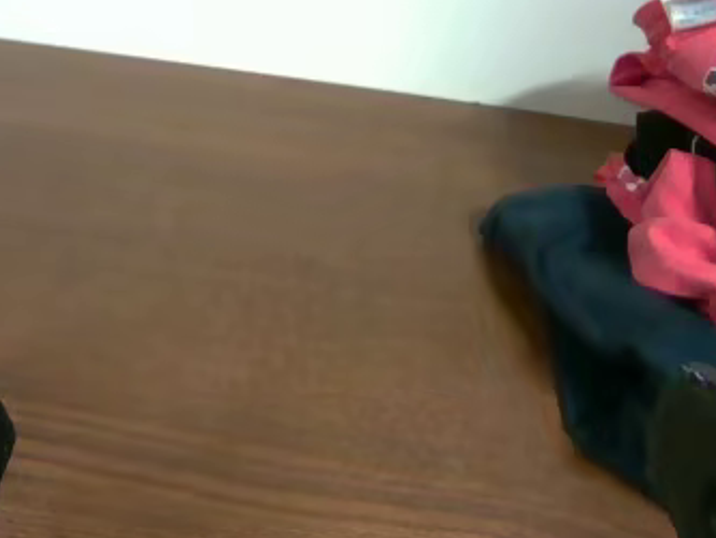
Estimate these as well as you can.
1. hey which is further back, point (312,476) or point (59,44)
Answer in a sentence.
Comparing point (59,44) and point (312,476), the more distant object is point (59,44).
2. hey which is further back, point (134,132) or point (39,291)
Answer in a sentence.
Ranking point (134,132) and point (39,291) by depth, the farther comes out as point (134,132).
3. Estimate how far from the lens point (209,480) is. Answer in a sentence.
Point (209,480) is at a depth of 28.2 cm.
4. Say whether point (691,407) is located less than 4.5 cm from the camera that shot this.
Nope.
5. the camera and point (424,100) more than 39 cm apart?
Yep.
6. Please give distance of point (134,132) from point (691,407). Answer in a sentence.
distance from point (134,132) to point (691,407) is roughly 46.9 cm
